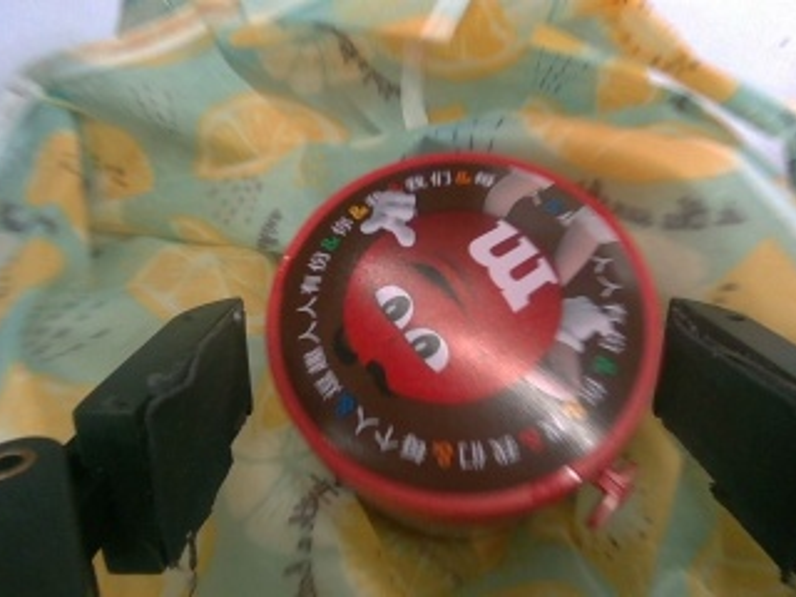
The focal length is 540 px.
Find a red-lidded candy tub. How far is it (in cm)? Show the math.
Location: (461, 329)
Edges: (465, 155), (465, 516)
Span in the image = 516 - 155 = 361 px
Actual span ≈ 6.1 cm
Depth = focal length * actual span / span in the image = 540 * 6.1 / 361 = 9.1 cm
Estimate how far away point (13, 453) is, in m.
0.06
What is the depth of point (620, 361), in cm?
8.1
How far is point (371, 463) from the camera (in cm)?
7.8
